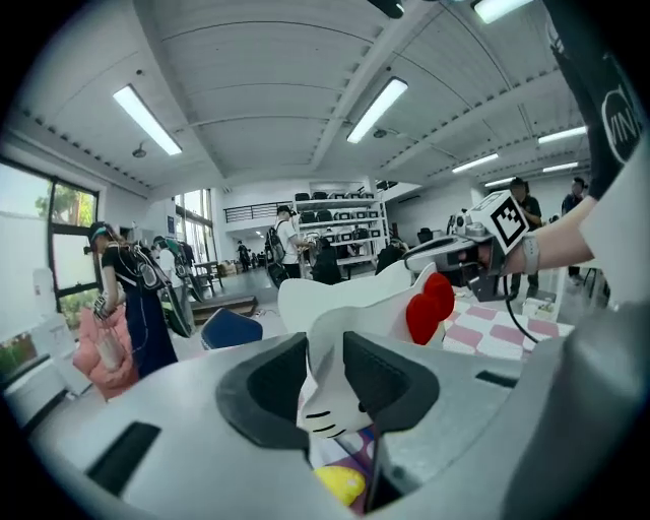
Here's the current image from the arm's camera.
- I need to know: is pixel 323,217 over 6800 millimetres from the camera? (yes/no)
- No.
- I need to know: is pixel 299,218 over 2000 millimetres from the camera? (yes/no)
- Yes.
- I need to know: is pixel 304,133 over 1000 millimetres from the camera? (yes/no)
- Yes.
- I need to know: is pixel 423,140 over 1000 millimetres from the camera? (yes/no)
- Yes.
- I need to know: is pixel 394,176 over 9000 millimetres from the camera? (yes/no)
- No.
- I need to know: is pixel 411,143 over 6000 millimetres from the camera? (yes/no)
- No.
